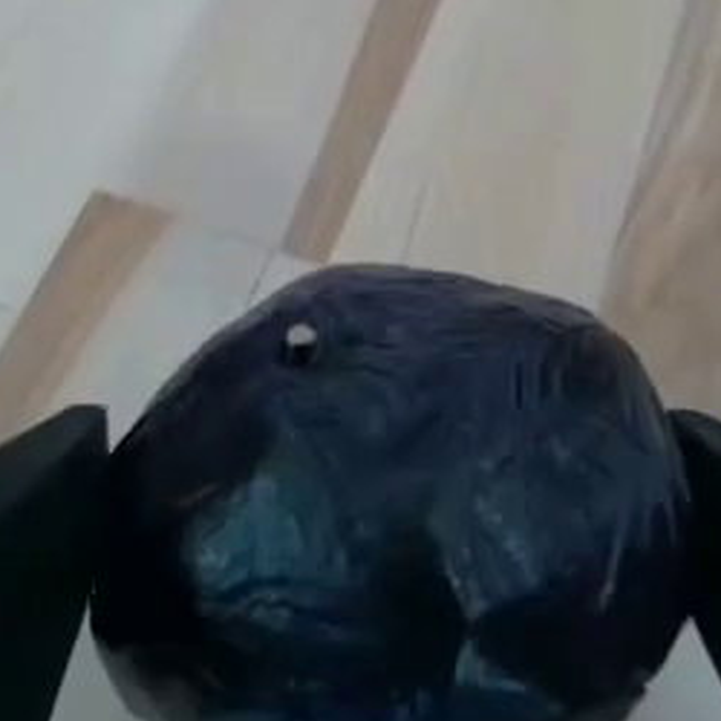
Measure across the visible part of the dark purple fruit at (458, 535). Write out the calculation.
True span ≈ 5.8 cm
Endpoints: (104, 525), (698, 542)
Span in the image = √((698 − 104)² + (542 − 525)²) = 594 px
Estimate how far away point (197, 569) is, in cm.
8.5
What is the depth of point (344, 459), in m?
0.085
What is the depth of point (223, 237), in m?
0.162
